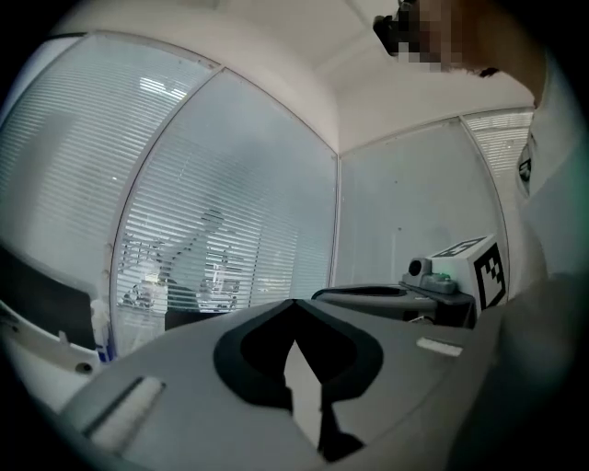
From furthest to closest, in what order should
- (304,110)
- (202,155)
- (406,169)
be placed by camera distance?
(304,110) > (406,169) > (202,155)

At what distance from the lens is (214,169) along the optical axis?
51.5cm

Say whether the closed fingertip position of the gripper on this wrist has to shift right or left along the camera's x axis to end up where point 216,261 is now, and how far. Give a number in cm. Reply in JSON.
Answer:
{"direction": "left", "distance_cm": 32.1}

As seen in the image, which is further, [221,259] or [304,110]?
[304,110]

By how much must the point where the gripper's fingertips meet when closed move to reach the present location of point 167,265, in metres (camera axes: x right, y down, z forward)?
(-0.461, 0.060, 0.280)

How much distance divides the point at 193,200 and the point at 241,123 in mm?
477

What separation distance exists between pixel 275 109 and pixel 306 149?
0.35 meters

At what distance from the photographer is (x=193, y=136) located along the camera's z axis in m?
0.44

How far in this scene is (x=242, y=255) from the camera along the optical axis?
0.59 metres

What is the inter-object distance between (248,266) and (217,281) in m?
0.15

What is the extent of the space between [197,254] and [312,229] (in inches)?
25.93

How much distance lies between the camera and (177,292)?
39.9 centimetres

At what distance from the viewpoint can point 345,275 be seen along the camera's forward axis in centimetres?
96.1

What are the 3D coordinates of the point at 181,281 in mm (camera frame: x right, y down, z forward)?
(-417, 178, 416)

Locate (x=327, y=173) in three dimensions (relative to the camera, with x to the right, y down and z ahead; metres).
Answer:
(0.263, -0.488, 1.047)

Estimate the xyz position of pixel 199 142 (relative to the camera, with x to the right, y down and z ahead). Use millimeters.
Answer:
(-408, -396, 462)

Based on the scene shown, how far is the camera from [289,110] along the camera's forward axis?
0.81 meters

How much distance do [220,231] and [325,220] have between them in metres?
0.71

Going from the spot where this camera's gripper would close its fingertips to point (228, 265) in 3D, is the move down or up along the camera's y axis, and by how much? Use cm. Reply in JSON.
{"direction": "down", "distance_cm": 7.9}

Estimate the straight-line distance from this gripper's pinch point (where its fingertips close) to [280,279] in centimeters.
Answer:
63.6

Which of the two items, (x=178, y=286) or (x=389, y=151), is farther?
(x=389, y=151)

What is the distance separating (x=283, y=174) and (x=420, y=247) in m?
0.91

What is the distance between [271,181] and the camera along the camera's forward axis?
70.6cm

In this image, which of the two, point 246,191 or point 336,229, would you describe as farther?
point 336,229

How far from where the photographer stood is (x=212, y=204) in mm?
510

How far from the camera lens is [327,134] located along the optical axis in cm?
110.1

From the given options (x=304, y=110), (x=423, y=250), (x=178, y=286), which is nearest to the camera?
(x=178, y=286)
